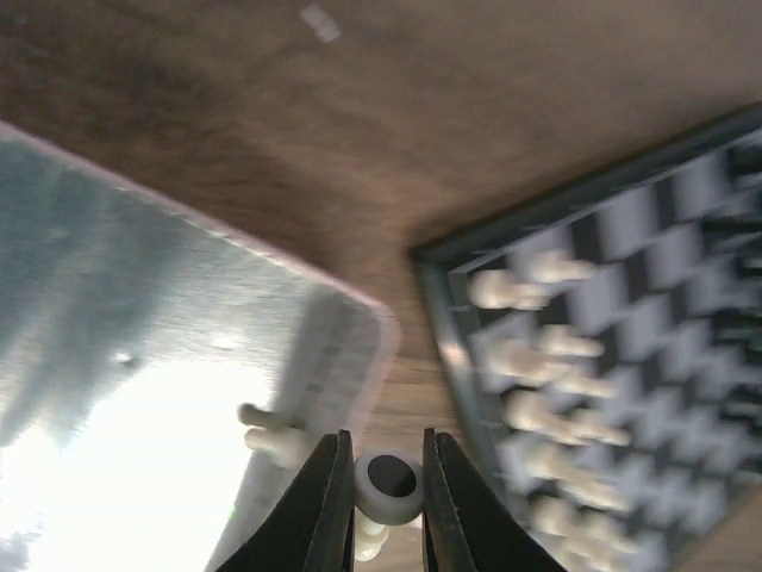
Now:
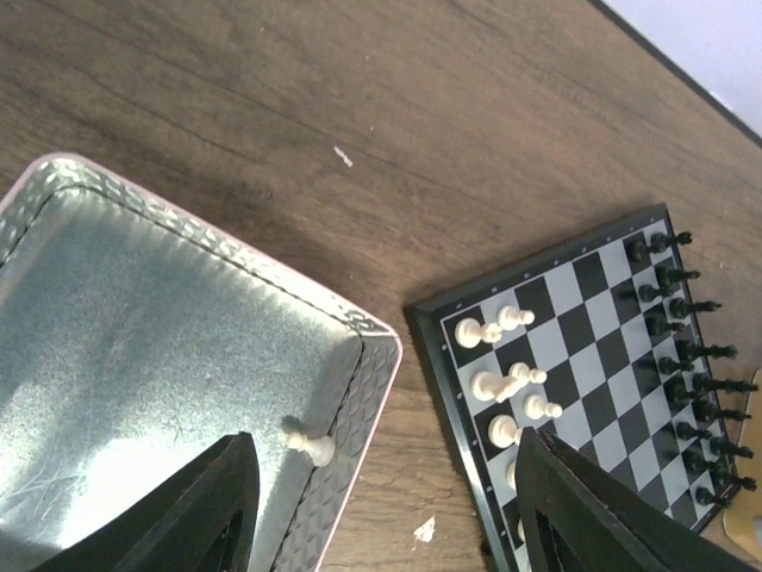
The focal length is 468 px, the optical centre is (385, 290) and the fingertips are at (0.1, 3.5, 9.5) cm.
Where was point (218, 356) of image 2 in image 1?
[135, 331]
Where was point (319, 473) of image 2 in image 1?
[286, 476]
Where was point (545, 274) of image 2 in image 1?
[600, 207]
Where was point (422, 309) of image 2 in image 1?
[429, 257]
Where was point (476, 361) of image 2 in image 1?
[498, 325]
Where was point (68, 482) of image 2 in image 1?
out of view
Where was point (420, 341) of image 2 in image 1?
[426, 298]
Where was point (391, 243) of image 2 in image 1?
[390, 161]
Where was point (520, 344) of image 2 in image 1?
[557, 302]
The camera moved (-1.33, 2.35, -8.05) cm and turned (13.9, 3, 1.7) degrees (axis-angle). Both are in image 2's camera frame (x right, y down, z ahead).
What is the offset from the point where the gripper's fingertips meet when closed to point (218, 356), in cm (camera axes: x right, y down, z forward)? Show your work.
In image 1: (135, 331)
Lens distortion: small
Without the rotation = (135, 331) rotated by (-13.9, -3, -1.7) degrees = (90, 462)
Shift in x = 90 - 218 = -128 px
Pixels from centre = 90 - 385 = -295 px
Depth = (focal length * move right - pixels from centre * move ahead) / shift = (468 * (-1.33) - (-295) * (-8.05)) / (-128) = (-622.44 - 2374.75) / (-128) = -2997.19 / (-128) = 23.4 cm
Right of the camera = (x - centre x) * depth / focal length = (218 - 385) * 23.4 / 468 = -8.3 cm
Down from the camera = (y - centre y) * depth / focal length = (356 - 290) * 23.4 / 468 = 3.3 cm
From the fingertips = (right, down, depth) - fingertips = (-8.3, 3.3, 23.4) - (0.1, 3.5, 9.5) = (-8.4, -0.2, 13.9) cm
Between the fingers? no
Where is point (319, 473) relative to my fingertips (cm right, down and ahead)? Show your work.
In image 1: (286, 476)
Lens distortion: small
Without the rotation = (286, 476) rotated by (-13.9, -3, -1.7) degrees = (252, 633)
Shift in y = 633 - 473 = 160 px
Pixels from centre = 633 - 290 = 343 px
Depth = (focal length * move down - pixels from centre * move ahead) / shift = (468 * 2.35 - 343 * (-8.05)) / 160 = (1099.8 - (-2761.15)) / 160 = 3860.95 / 160 = 24.1 cm
Right of the camera = (x - centre x) * depth / focal length = (319 - 385) * 24.1 / 468 = -3.4 cm
Down from the camera = (y - centre y) * depth / focal length = (473 - 290) * 24.1 / 468 = 9.4 cm
From the fingertips = (right, down, depth) - fingertips = (-3.4, 9.4, 24.1) - (0.1, 3.5, 9.5) = (-3.5, 5.9, 14.6) cm
Between the fingers? no
